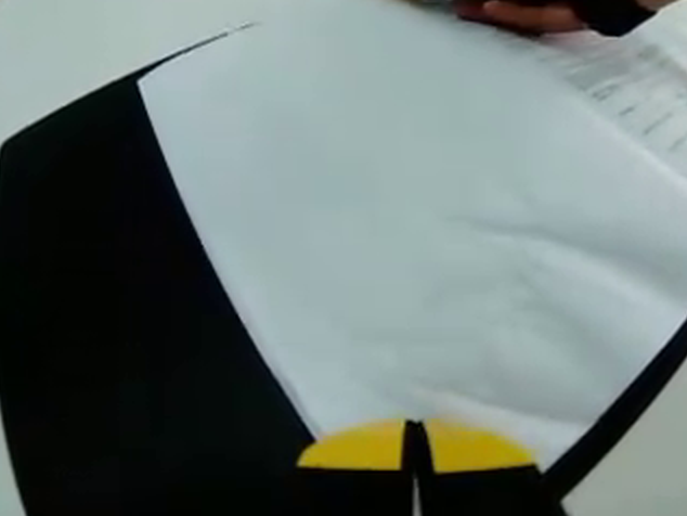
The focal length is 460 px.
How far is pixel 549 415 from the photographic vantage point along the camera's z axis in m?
0.119

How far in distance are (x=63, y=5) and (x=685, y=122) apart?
0.620 m

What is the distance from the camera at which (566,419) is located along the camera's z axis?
11.8cm

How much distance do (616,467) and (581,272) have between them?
2.76 inches

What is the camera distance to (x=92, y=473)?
121mm

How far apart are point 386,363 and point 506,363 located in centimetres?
3.6

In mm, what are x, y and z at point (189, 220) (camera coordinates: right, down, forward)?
(-64, -14, 181)

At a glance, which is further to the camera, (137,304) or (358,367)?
(137,304)

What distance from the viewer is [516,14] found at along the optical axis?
0.240 meters

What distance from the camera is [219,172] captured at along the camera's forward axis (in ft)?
0.642

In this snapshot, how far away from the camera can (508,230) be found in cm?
16.0

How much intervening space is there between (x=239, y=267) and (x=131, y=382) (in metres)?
0.058

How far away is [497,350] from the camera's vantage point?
134 mm

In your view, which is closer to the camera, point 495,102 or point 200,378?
point 200,378

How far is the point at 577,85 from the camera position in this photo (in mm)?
209

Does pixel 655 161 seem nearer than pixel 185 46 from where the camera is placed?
Yes

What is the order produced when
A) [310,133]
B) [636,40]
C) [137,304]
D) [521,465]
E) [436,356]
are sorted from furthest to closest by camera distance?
[636,40], [310,133], [137,304], [436,356], [521,465]

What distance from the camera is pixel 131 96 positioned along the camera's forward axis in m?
0.249

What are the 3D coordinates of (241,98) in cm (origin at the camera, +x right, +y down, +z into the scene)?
(-5.6, -8.3, 22.9)

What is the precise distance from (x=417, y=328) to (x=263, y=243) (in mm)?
65

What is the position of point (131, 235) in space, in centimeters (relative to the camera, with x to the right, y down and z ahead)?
(-9.1, -0.8, 17.9)

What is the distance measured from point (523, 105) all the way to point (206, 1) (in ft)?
0.947

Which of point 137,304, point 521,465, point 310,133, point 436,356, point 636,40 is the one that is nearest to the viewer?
point 521,465
